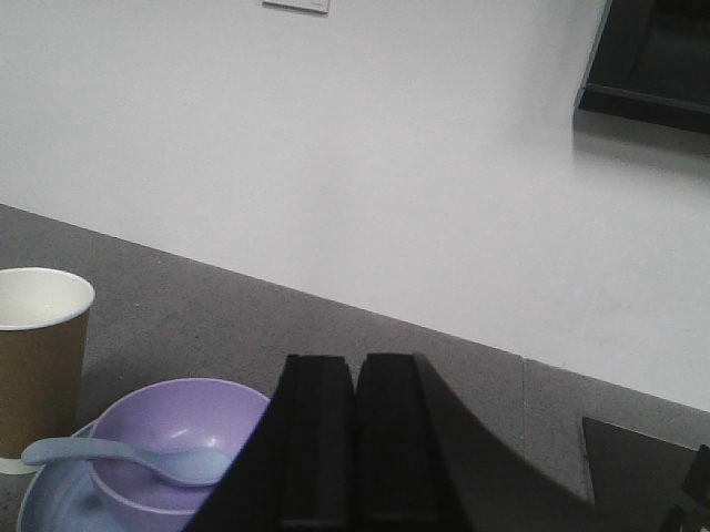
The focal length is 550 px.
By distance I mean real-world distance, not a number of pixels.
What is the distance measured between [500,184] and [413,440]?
0.59 m

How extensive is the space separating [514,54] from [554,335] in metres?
0.34

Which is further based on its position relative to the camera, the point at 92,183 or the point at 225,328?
the point at 92,183

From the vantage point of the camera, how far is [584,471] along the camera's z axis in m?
0.52

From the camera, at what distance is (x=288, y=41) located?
671mm

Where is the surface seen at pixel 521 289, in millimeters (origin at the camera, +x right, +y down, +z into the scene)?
(203, 52, 676)

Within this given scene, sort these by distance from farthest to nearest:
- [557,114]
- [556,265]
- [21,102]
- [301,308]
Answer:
[21,102], [301,308], [556,265], [557,114]

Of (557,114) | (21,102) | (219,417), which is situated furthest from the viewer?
(21,102)

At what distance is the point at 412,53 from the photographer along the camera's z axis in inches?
25.01

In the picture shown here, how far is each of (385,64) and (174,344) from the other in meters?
0.40

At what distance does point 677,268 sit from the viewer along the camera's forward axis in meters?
0.62

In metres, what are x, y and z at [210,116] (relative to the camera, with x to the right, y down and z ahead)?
(-0.195, -0.174, 0.730)

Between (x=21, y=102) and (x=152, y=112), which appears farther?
(x=21, y=102)

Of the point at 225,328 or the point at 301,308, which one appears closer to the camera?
the point at 225,328

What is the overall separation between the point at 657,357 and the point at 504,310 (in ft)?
0.59

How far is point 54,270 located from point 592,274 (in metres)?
0.56

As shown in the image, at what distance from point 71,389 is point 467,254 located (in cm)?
45.5

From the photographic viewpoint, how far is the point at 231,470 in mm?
79

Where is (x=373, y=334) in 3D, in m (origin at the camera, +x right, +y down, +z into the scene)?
(0.021, 0.109, 0.688)

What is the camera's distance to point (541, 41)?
594mm

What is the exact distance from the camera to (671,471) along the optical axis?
529mm

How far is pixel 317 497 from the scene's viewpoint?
75 mm

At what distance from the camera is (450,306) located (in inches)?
27.94
